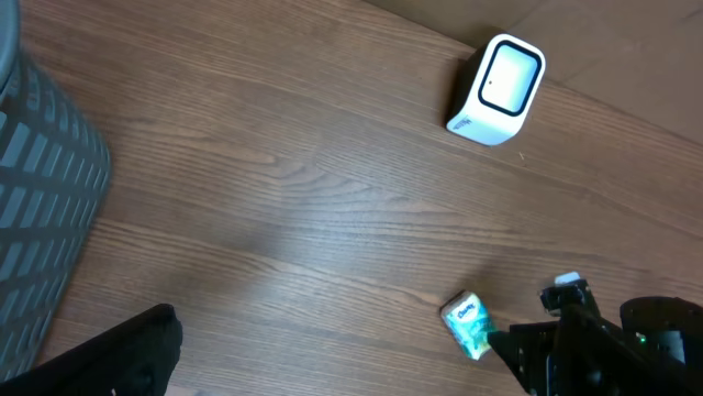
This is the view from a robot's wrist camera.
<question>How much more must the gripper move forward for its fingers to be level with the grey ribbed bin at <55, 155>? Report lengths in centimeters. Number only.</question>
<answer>16.5</answer>
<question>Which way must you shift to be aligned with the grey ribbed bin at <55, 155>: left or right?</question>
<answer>left</answer>
